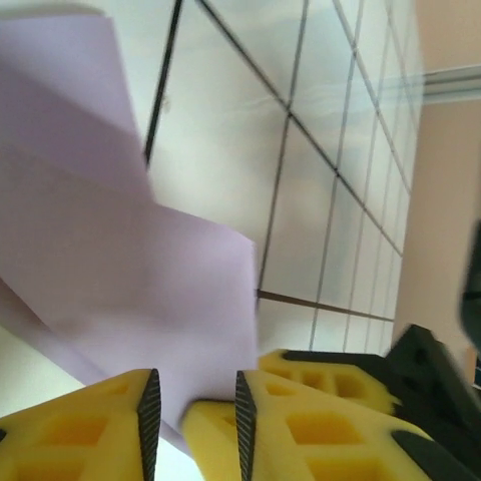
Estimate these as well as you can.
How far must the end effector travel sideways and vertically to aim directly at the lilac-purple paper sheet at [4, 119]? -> Left: 4.4 cm, up: 5.8 cm
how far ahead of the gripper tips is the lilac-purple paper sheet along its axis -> Approx. 2.3 cm
